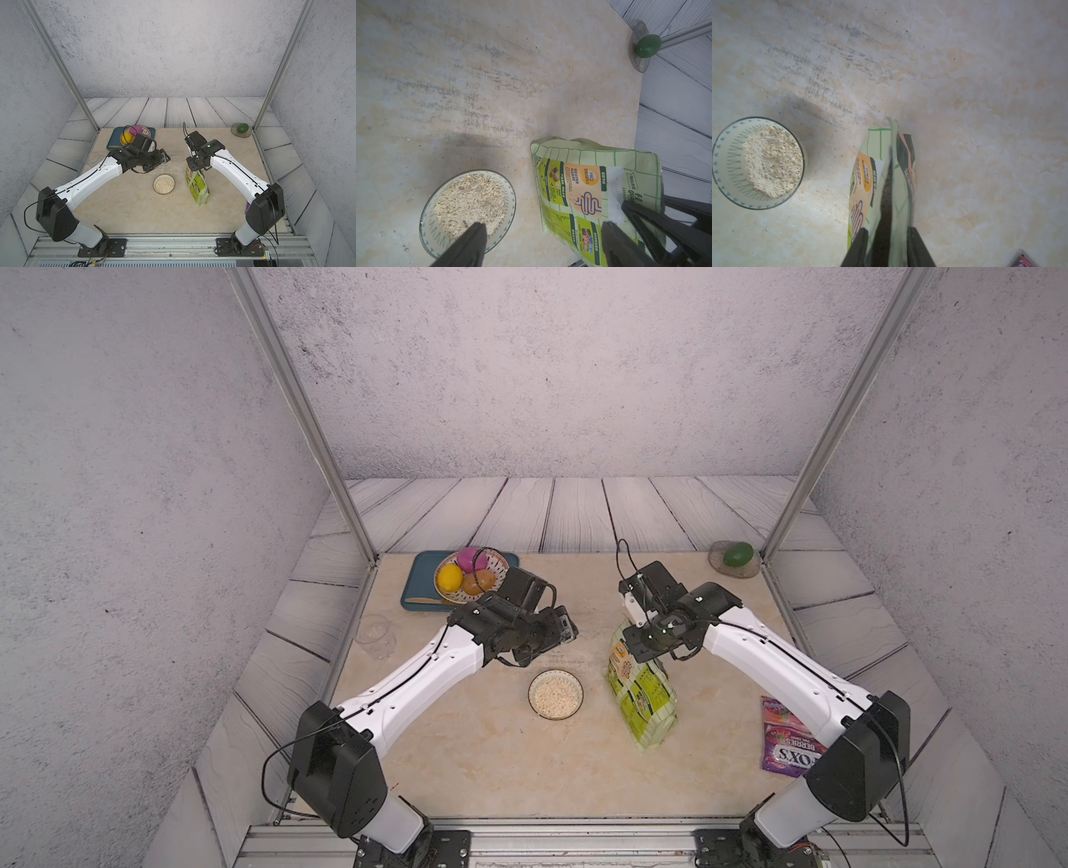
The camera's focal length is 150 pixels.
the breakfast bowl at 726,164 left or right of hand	left
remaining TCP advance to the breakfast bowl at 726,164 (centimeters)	11
